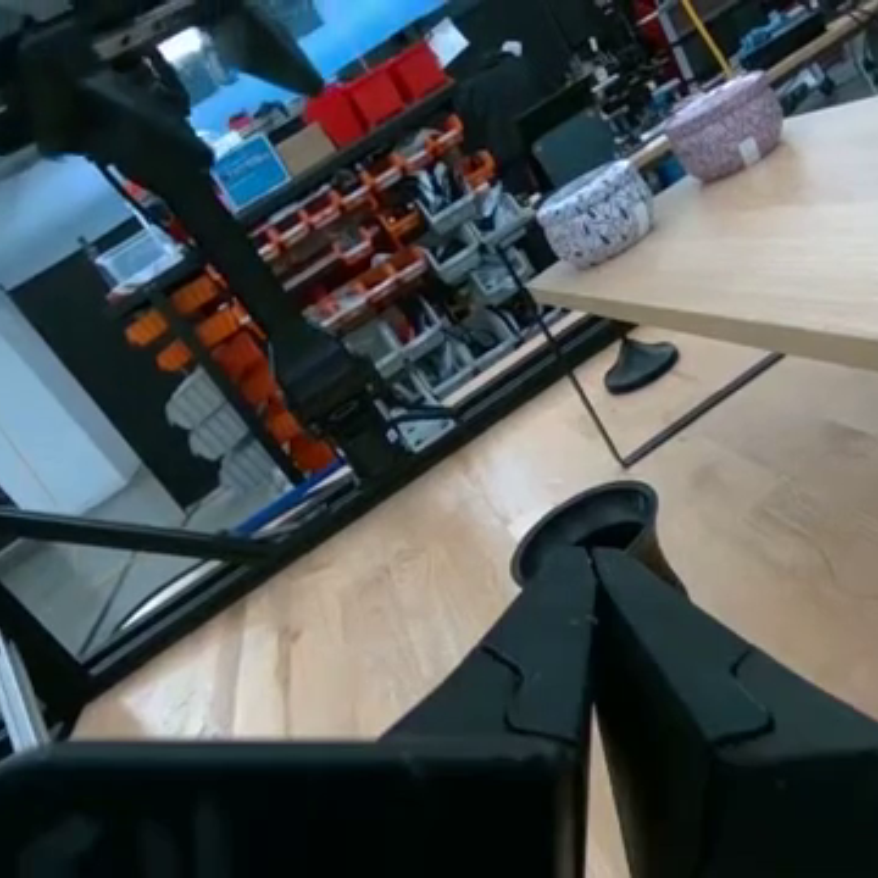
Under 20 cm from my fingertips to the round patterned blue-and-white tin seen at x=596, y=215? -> No
